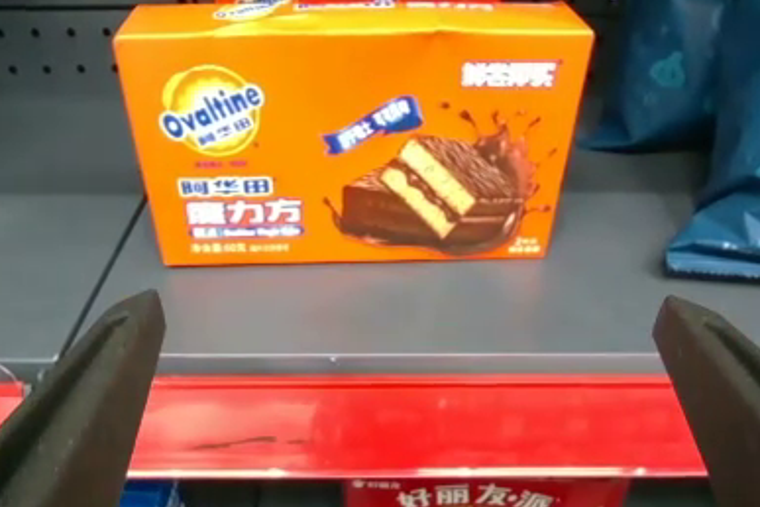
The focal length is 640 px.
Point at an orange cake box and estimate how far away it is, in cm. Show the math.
Position in the image: (352, 130)
Opposite edges: (135, 135), (573, 131)
Size in the image = sqrt((573 - 135)**2 + (135 - 131)**2) = 438 px
Actual size ~ 20.4 cm
Depth = focal length * actual size / size in the image = 640 * 20.4 / 438 = 29.8 cm
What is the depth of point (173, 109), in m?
0.28
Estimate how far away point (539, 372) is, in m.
0.28
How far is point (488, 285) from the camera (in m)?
0.33
